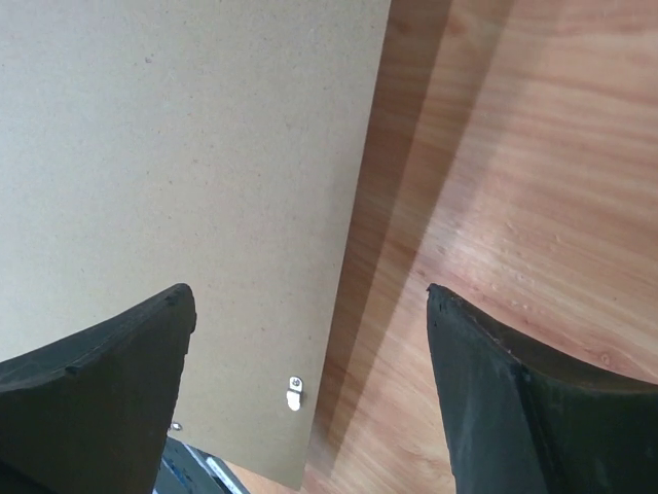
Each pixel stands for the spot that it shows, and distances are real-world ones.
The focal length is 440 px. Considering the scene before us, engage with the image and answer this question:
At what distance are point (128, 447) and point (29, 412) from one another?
0.04 meters

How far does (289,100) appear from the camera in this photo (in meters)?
0.19

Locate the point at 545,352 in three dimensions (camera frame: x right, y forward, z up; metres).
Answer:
(0.043, 0.089, -0.021)

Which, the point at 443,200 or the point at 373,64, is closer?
the point at 373,64

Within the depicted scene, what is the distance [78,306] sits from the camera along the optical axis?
0.28 metres

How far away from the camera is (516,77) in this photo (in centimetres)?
18.8

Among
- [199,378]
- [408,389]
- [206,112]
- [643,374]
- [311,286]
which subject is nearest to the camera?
[643,374]

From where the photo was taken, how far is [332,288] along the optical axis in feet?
0.73

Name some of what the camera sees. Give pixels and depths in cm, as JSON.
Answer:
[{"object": "board", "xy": [148, 184], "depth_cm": 23.0}]

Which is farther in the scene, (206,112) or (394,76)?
(394,76)

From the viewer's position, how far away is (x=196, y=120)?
20.8 cm

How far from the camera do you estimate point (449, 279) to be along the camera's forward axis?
221 millimetres

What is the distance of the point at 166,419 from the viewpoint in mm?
124

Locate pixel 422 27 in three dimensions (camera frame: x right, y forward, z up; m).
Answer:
(0.045, 0.213, 0.106)

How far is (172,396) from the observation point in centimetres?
12.8

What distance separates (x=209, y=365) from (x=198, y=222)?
0.306ft

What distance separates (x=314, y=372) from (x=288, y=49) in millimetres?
165

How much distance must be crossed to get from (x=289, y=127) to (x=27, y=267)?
0.21 m
